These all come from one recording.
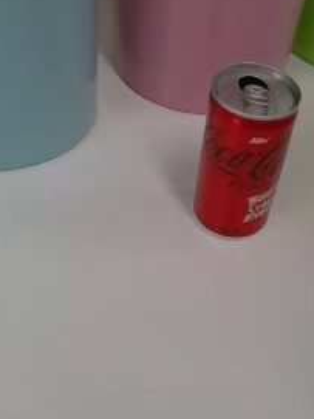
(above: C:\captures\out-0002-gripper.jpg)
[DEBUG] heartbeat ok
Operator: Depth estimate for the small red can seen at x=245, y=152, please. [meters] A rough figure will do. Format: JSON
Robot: {"estimate_m": 0.35}
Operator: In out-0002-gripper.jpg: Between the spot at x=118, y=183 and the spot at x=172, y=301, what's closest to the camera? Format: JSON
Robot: {"estimate": "spot at x=172, y=301"}
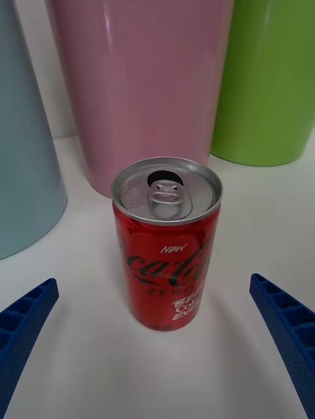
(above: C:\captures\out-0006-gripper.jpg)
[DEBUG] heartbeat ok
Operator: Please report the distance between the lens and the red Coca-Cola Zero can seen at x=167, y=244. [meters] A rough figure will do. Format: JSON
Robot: {"estimate_m": 0.11}
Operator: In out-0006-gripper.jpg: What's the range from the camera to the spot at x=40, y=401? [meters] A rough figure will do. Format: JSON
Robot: {"estimate_m": 0.14}
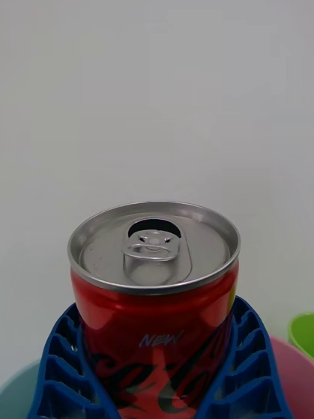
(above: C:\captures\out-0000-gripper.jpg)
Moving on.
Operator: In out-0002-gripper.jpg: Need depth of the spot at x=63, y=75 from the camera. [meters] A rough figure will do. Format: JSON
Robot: {"estimate_m": 0.41}
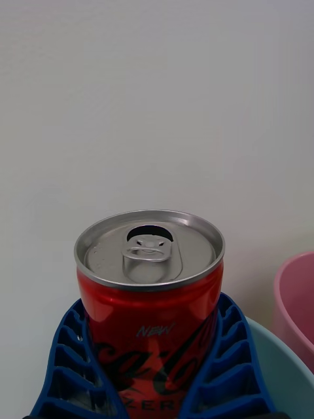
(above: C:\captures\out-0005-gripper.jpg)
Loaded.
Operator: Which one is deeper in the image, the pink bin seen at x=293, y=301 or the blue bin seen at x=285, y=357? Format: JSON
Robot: {"estimate": "pink bin"}
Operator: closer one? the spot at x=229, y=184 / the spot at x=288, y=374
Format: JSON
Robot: {"estimate": "spot at x=288, y=374"}
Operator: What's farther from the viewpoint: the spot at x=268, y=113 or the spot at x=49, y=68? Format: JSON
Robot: {"estimate": "spot at x=268, y=113"}
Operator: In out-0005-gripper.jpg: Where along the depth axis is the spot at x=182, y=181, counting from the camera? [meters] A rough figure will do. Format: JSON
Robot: {"estimate_m": 0.26}
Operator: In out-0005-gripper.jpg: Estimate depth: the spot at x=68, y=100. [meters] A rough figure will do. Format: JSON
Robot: {"estimate_m": 0.23}
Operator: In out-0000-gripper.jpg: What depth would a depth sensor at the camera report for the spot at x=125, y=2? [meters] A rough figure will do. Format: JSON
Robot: {"estimate_m": 0.41}
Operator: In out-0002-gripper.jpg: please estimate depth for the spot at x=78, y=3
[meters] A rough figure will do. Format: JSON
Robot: {"estimate_m": 0.39}
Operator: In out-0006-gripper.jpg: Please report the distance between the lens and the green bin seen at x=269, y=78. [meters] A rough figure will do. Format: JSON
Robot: {"estimate_m": 0.25}
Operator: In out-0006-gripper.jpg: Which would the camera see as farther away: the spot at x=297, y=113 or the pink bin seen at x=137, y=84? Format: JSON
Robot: {"estimate": "spot at x=297, y=113"}
